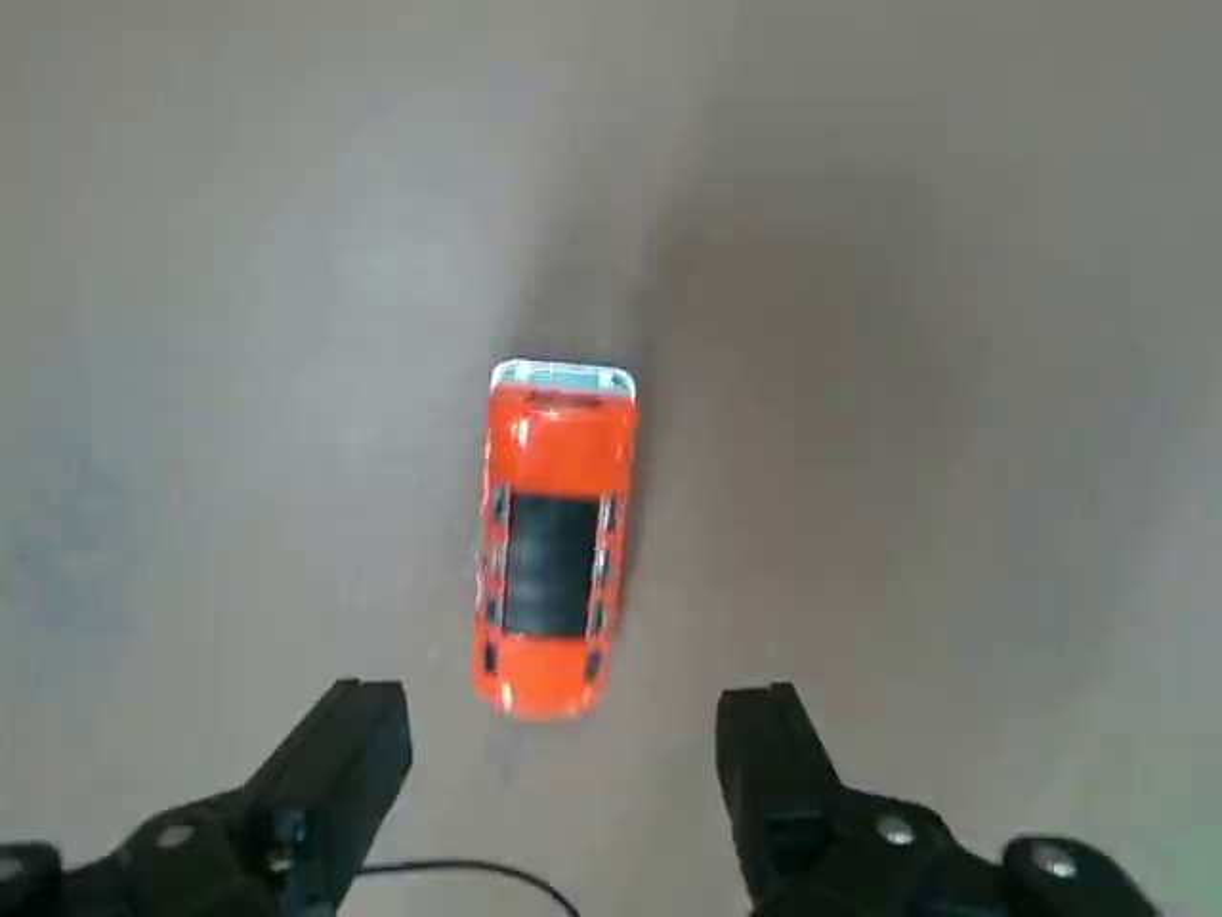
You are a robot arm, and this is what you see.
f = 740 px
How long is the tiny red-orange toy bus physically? 122 millimeters
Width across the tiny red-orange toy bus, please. 48 millimeters
